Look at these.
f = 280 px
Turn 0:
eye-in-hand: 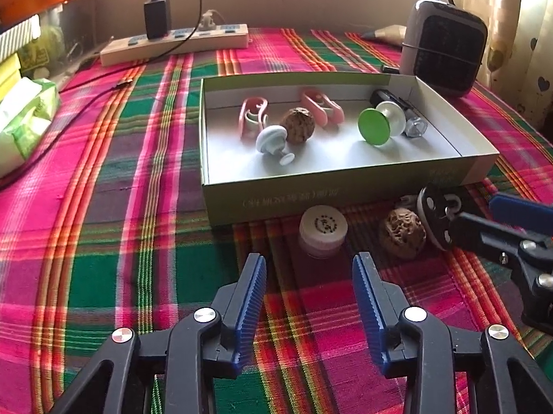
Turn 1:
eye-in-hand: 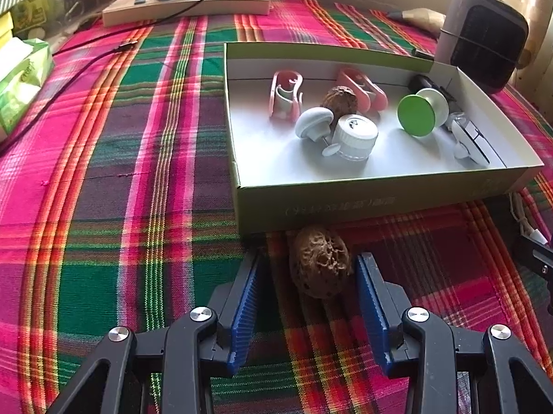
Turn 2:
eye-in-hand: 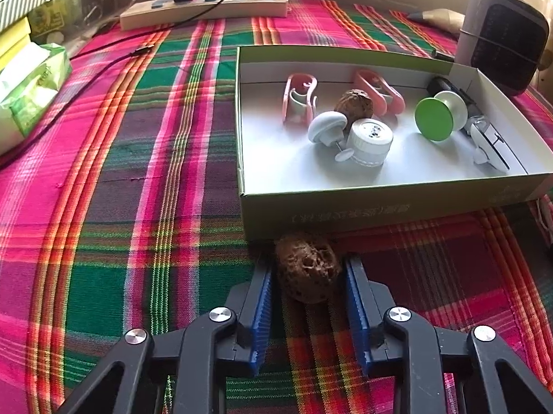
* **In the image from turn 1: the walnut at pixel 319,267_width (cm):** 2.6
